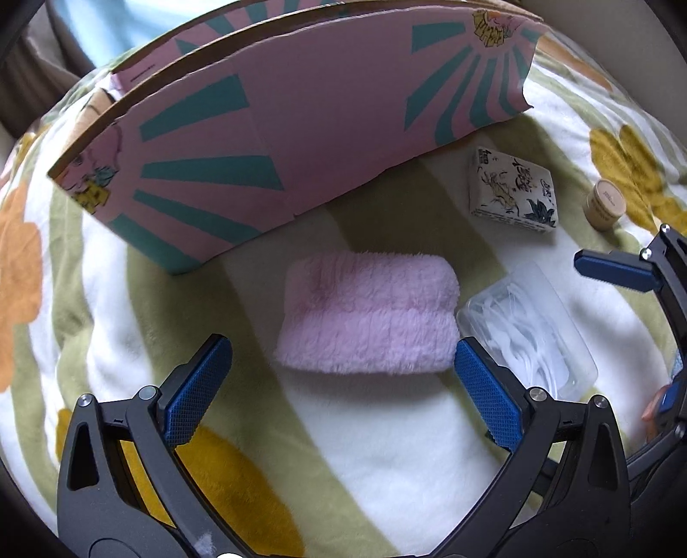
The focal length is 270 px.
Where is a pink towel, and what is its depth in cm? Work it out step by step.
Position in the image: (359, 312)
Edges: (284, 310), (453, 316)
Span in pixels = sqrt((453 - 284)^2 + (316 - 310)^2) = 169 px
Physical span ≈ 7.1 cm
Depth = focal length * physical span / span in pixels = 270 * 7.1 / 169 = 11.3 cm
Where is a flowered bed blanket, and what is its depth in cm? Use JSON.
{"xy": [370, 465], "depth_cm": 10.3}
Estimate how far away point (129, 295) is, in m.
0.136
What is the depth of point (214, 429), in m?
0.110
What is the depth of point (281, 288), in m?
0.137
